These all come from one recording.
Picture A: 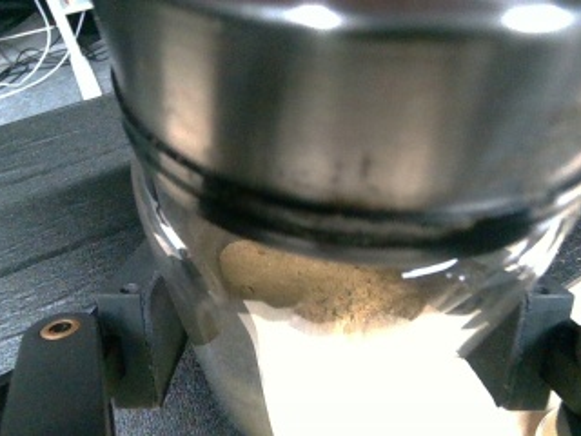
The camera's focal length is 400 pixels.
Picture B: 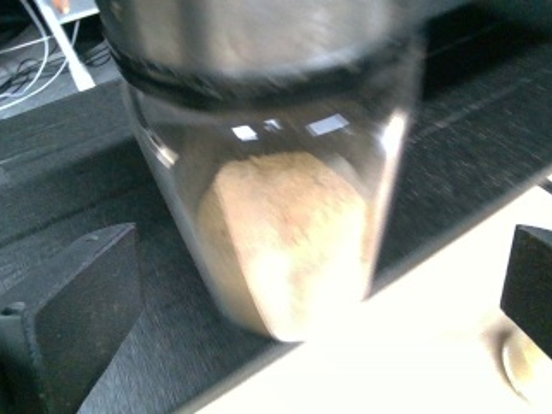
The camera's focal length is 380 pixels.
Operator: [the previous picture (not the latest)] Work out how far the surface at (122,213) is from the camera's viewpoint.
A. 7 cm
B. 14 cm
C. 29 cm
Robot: B
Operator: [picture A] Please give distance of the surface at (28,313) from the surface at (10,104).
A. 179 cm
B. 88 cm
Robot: A
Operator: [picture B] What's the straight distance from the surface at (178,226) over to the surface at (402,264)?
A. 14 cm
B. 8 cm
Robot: B
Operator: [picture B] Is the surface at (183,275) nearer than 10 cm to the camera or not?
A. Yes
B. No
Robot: B
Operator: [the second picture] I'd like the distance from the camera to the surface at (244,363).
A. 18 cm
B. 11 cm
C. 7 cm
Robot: B
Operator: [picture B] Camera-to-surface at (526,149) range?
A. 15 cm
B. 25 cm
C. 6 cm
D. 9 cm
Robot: A
